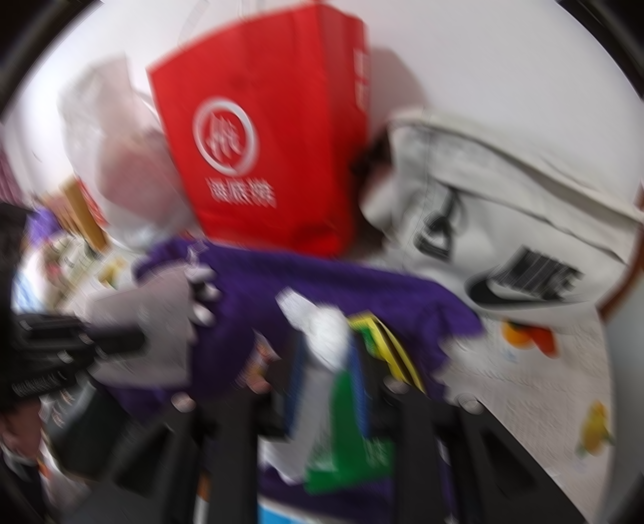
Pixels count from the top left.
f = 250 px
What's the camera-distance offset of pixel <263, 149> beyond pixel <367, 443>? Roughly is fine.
9 cm.

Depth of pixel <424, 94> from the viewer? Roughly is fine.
22 cm.

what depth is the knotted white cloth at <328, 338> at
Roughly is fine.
11 cm.

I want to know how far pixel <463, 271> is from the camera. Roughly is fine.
20 cm.

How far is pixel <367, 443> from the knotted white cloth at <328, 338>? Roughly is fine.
7 cm.

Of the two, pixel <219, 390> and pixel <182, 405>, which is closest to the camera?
Pixel <182, 405>.

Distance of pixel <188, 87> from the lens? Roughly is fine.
17 cm.

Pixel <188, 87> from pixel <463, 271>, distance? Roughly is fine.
33 cm.

